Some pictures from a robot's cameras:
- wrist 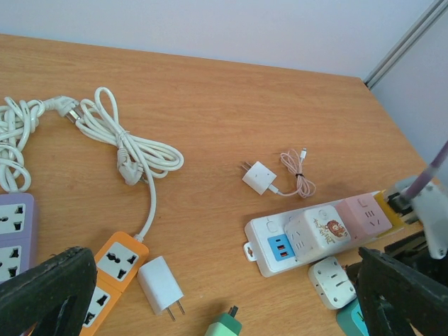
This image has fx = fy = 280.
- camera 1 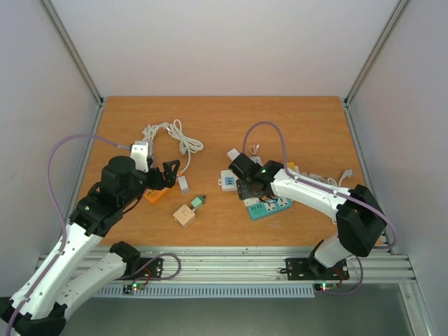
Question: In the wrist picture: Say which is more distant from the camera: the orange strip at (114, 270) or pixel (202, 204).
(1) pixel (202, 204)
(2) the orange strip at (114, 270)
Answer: 1

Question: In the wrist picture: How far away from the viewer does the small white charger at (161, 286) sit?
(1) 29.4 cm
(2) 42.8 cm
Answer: 1

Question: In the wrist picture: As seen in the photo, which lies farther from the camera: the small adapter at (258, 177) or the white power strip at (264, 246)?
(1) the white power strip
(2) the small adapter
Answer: 2

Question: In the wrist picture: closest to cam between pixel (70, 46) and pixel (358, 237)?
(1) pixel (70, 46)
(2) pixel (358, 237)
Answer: 2

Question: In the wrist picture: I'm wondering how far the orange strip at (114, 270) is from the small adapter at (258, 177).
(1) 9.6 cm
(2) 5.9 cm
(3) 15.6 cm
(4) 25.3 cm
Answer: 4

